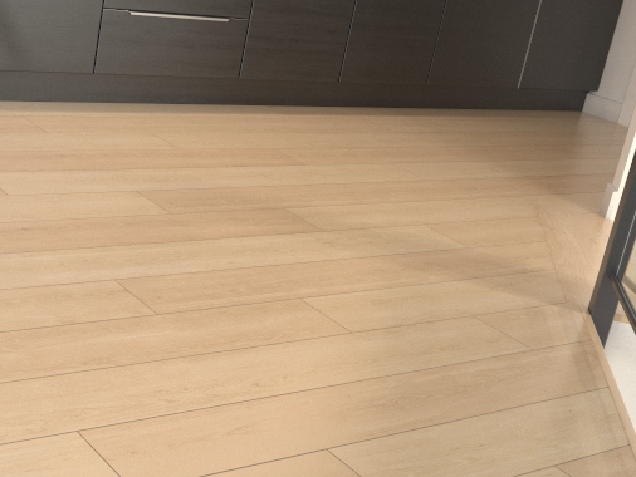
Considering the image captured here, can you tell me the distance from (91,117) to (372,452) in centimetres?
208

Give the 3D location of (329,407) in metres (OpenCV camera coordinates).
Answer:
(0.02, 0.30, 2.02)

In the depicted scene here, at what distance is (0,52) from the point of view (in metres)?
3.49

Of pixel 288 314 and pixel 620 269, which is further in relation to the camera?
pixel 620 269

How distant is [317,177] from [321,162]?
0.64 ft

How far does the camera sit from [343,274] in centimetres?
270

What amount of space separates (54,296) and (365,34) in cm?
254

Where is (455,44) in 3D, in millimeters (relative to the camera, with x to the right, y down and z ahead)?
(586, -832, 4828)

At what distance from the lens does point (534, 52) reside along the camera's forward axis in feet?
17.0

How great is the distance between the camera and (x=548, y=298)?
2.84m

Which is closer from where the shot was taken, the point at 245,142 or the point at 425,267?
the point at 425,267

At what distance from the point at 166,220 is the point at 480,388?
38.1 inches

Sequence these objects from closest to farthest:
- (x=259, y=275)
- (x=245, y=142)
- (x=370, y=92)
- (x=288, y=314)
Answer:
1. (x=288, y=314)
2. (x=259, y=275)
3. (x=245, y=142)
4. (x=370, y=92)

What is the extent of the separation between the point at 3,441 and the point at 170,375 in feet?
1.29

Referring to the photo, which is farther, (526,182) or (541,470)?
(526,182)

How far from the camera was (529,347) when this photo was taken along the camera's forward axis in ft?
8.21

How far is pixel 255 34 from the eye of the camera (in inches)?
162

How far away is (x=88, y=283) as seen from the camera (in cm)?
232

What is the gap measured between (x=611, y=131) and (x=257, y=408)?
3.70 metres

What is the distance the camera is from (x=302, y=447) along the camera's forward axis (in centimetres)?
186

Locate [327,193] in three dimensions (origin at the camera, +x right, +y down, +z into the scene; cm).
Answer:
(3, -13, 334)

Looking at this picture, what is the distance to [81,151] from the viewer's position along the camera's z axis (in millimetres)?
3243

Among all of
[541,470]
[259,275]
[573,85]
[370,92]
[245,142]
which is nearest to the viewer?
[541,470]
